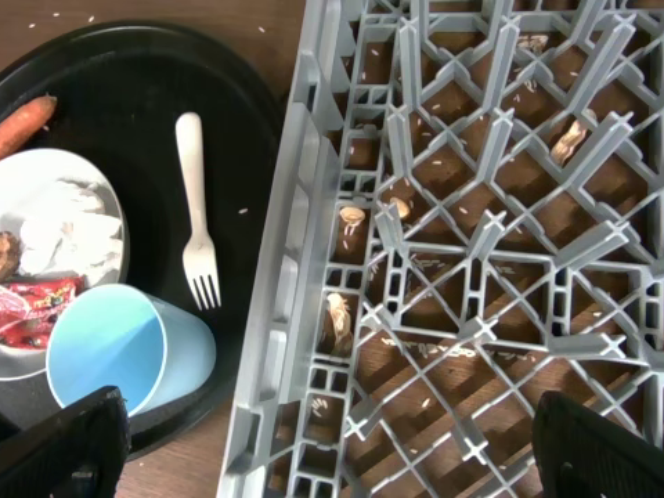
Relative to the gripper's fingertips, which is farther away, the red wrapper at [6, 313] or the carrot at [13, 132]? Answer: the carrot
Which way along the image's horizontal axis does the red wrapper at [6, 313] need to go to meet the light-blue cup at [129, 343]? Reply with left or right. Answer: right
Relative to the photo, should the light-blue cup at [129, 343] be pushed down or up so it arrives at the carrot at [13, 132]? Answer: up
